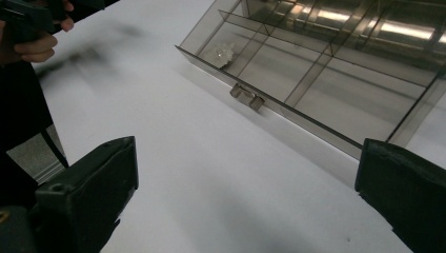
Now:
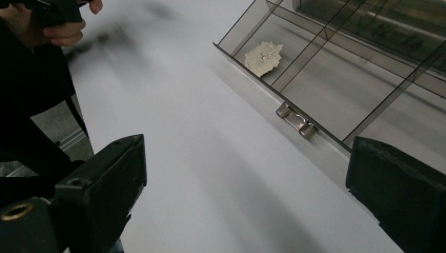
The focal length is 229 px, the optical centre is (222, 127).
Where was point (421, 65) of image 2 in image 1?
[333, 42]
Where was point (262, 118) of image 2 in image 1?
[220, 102]
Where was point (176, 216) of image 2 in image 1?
[144, 190]
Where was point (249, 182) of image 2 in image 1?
[210, 152]
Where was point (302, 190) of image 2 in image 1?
[254, 151]
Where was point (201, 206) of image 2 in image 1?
[167, 178]
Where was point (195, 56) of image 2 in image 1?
[161, 62]
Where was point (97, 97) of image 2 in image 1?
[69, 105]
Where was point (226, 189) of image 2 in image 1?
[190, 160]
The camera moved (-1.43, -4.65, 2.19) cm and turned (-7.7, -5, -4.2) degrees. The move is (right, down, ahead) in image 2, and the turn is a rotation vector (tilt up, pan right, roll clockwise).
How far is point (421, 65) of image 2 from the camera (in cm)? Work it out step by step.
In image 1: (333, 42)
Lens distortion: small
With the camera's turn undone = (333, 42) rotated by (7.7, 5, 4.2) degrees = (375, 10)
Parallax in y = 10 - 65 = -55 px
Pixels from centre = 10 - 127 = -117 px
Depth = (focal length * move down - pixels from centre * move ahead) / parallax = (229 * (-4.65) - (-117) * 2.19) / (-55) = (-1064.85 - (-256.23)) / (-55) = -808.62 / (-55) = 14.7 cm
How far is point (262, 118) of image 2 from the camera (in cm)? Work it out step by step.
In image 1: (220, 102)
Lens distortion: small
With the camera's turn undone = (220, 102) rotated by (7.7, 5, 4.2) degrees = (243, 71)
Parallax in y = 71 - 118 = -47 px
Pixels from centre = 71 - 127 = -56 px
Depth = (focal length * move down - pixels from centre * move ahead) / parallax = (229 * (-4.65) - (-56) * 2.19) / (-47) = (-1064.85 - (-122.64)) / (-47) = -942.21 / (-47) = 20.0 cm
